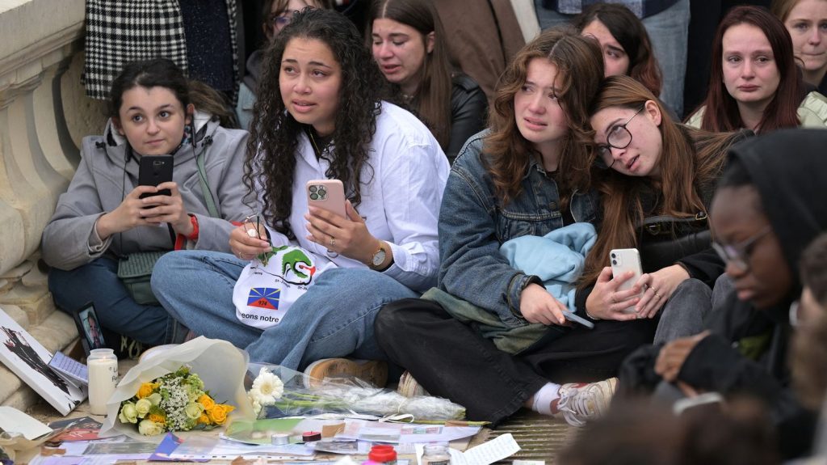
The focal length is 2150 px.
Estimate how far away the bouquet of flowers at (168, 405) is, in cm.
710.2
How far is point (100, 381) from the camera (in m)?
7.73
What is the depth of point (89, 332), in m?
8.63
